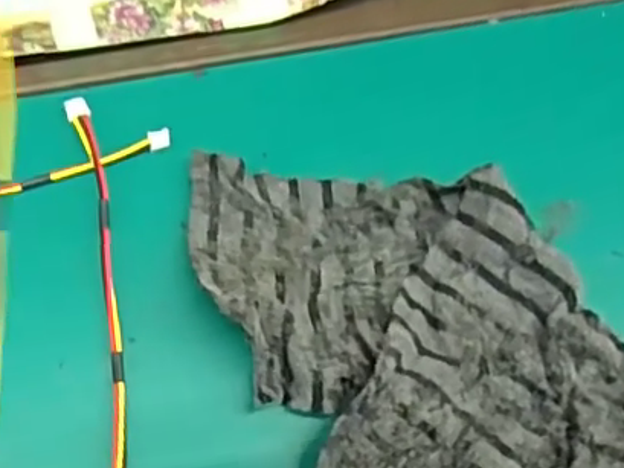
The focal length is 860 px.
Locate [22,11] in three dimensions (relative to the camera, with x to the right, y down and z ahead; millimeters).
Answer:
(-100, -78, 291)

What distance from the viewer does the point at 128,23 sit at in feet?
0.97

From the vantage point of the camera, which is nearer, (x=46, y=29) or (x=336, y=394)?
(x=336, y=394)

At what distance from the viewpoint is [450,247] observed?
27.6 cm

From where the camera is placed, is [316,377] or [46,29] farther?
[46,29]

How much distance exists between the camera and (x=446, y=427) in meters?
0.25

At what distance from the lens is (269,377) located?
9.60 inches

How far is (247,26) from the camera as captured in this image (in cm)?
30.6

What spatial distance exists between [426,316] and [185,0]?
0.457ft

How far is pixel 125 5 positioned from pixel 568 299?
17.5cm

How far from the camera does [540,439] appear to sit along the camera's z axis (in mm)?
256

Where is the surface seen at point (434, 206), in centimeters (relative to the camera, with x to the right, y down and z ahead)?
(3.8, -0.8, 29.1)

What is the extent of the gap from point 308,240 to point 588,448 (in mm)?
99

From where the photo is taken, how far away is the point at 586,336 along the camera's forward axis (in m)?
0.26

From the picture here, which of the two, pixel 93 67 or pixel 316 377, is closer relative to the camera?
pixel 316 377

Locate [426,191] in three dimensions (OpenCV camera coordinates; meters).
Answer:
(0.036, -0.014, 0.293)

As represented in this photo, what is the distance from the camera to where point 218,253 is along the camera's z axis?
0.877 feet

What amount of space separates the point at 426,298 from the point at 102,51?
13.7 cm

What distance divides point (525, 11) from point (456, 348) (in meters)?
0.14

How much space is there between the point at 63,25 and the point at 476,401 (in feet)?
0.60

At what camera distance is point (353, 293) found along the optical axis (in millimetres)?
273
